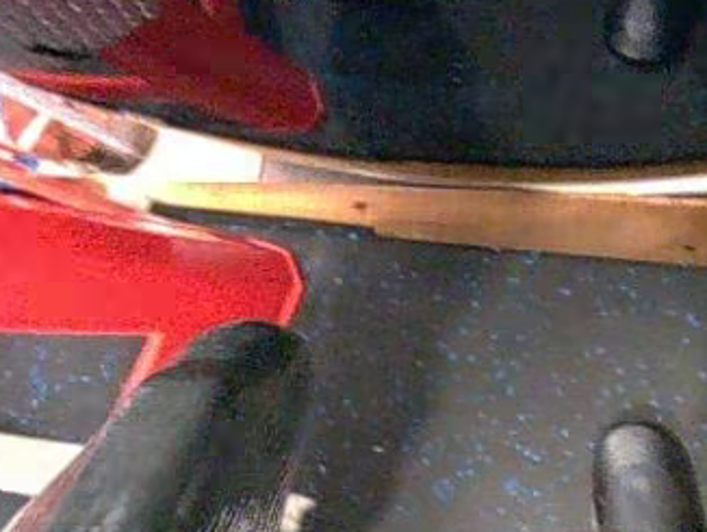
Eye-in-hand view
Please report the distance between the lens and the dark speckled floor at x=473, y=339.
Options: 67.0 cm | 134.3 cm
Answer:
67.0 cm
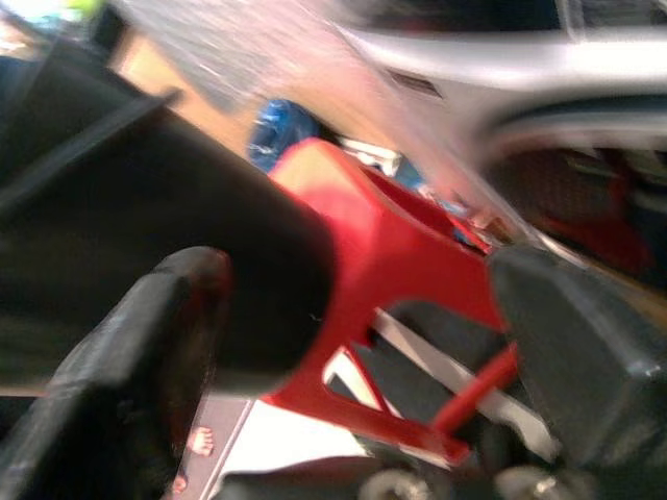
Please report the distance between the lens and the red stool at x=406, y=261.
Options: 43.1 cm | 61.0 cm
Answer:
43.1 cm
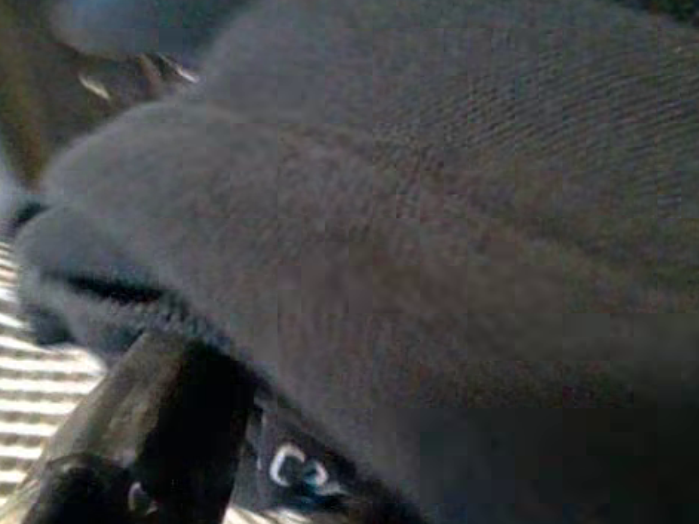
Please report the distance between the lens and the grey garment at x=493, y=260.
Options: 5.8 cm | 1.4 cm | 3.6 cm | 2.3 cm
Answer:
5.8 cm
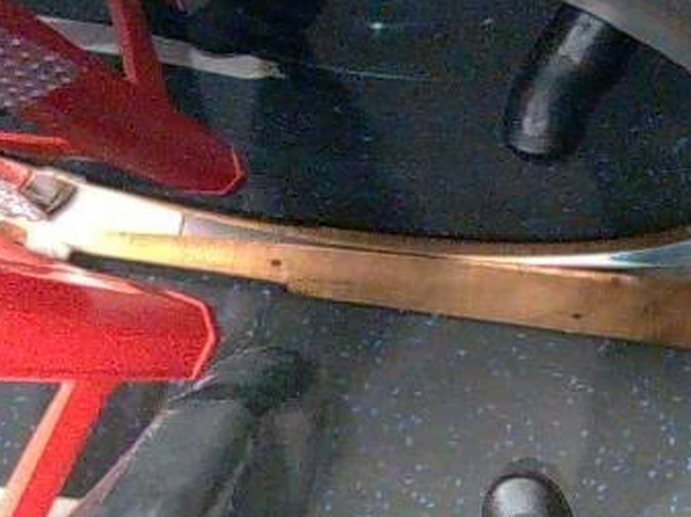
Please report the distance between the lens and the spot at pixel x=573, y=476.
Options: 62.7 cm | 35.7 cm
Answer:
62.7 cm
